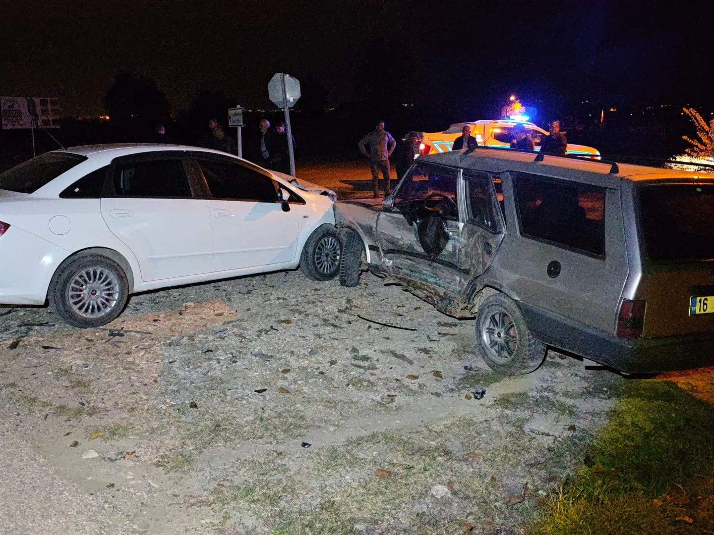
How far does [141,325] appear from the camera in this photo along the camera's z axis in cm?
615

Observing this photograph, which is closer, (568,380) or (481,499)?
(481,499)

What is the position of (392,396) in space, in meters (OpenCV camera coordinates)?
(0.26, 0.95, 4.87)

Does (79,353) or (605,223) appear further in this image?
(79,353)

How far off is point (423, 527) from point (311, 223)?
4.55 m

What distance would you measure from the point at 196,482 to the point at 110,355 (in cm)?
214

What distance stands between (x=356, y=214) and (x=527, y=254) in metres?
2.64

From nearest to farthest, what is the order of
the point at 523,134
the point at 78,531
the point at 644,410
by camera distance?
the point at 78,531, the point at 644,410, the point at 523,134

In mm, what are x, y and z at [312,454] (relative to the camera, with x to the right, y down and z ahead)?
(-272, 1144, 4011)

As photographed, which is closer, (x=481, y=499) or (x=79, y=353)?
(x=481, y=499)

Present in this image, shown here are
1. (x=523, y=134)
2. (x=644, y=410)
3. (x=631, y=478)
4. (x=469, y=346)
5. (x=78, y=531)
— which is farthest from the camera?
(x=523, y=134)

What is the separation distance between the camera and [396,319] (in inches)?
260

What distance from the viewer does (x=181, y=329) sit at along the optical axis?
607 centimetres

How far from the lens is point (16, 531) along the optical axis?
3.14 m

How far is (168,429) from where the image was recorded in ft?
13.9

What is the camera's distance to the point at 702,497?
12.2 feet

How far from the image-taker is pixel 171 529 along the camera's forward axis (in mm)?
3244

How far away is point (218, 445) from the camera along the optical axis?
4063mm

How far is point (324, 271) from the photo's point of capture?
770 centimetres

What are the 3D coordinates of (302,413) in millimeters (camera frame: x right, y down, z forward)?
(-377, 1010, 4548)

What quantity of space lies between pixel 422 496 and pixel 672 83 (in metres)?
41.2

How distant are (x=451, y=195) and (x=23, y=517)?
4347 mm

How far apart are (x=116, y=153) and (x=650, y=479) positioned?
203 inches
